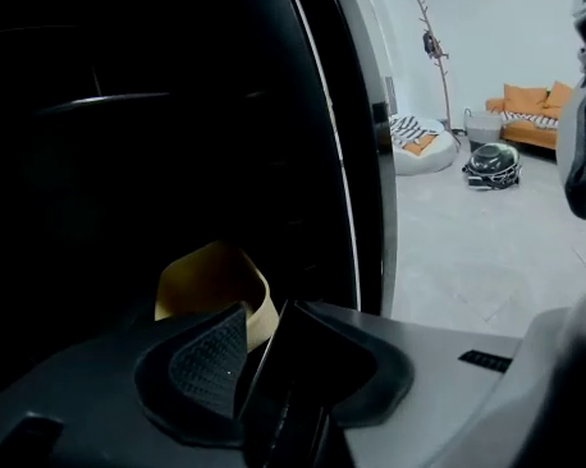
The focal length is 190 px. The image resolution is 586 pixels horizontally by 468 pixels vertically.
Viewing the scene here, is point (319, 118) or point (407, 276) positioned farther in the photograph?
point (407, 276)

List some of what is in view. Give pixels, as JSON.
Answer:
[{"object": "container", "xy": [214, 280]}]

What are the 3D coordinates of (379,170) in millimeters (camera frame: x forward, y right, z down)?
(168, 82, -58)

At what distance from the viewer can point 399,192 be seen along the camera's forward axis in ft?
4.001

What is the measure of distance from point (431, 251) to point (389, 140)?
776mm

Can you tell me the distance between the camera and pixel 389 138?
0.166m

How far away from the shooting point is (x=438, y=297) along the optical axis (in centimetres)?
57.3

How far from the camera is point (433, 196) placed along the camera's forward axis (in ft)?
3.510

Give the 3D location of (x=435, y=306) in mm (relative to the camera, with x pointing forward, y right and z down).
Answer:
(553, 464, 246)

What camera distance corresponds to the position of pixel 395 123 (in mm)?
1572

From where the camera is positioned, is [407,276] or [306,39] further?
[407,276]

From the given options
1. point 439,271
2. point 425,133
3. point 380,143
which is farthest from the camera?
point 425,133

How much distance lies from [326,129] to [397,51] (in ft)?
8.789

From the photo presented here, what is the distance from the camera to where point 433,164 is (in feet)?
4.279

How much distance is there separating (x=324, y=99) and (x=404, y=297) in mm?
687

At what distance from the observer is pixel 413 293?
620 millimetres

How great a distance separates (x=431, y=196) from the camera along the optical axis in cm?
107.5

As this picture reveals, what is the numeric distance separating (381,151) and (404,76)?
2.611m
